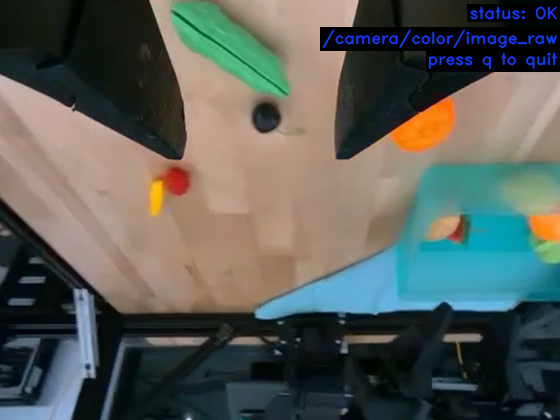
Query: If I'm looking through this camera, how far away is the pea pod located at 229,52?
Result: 258 millimeters
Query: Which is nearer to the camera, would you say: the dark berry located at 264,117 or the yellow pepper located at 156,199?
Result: the dark berry
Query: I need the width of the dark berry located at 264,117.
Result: 25 millimeters
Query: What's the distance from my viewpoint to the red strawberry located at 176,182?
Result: 384 millimeters
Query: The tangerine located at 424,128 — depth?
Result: 296 millimeters
